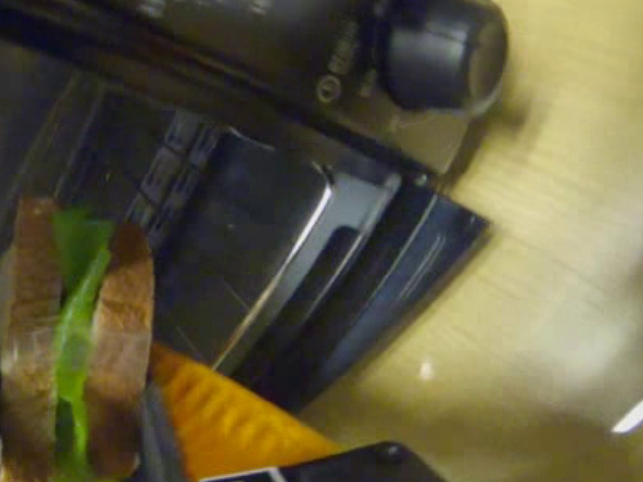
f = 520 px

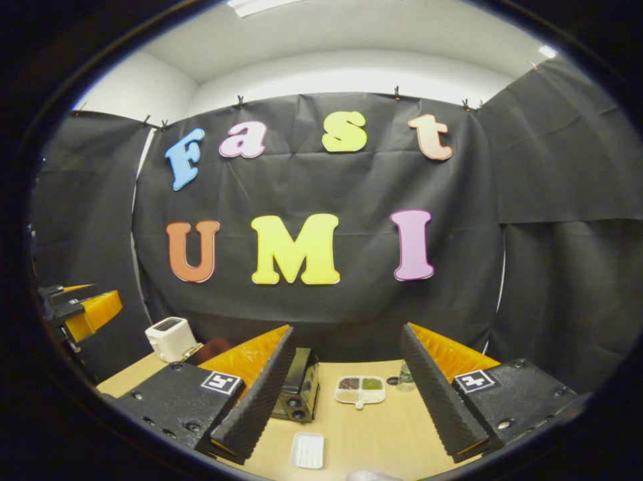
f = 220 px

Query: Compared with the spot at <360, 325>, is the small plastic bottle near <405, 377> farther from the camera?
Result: nope
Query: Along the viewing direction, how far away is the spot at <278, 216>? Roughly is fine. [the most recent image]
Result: 819 mm
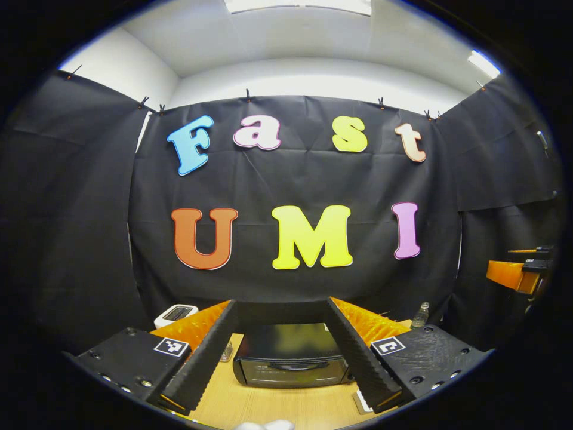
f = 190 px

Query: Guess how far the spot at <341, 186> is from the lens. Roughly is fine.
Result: 783 mm
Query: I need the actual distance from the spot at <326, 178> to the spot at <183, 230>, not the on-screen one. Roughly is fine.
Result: 653 mm
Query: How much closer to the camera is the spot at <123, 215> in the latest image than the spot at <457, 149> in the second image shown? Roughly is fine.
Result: 150 mm
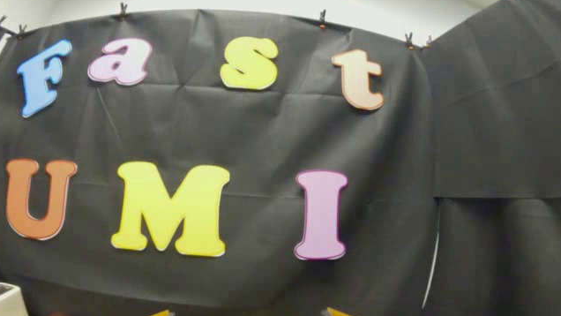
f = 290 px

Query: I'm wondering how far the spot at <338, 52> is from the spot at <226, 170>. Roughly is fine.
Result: 700 mm
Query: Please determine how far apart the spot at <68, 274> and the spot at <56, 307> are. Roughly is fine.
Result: 148 mm
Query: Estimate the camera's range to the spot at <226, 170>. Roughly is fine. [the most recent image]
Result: 823 mm
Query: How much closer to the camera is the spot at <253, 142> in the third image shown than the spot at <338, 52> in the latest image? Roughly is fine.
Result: 256 mm
